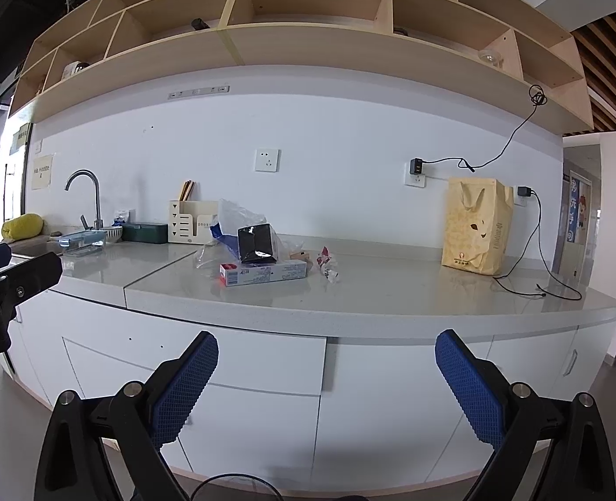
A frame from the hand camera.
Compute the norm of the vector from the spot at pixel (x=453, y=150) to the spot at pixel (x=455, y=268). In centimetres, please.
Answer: 51.4
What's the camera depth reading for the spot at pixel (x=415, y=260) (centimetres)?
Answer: 102.3
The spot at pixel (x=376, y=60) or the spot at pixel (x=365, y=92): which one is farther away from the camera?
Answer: spot at pixel (x=365, y=92)
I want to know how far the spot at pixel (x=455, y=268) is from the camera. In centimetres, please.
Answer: 92.2
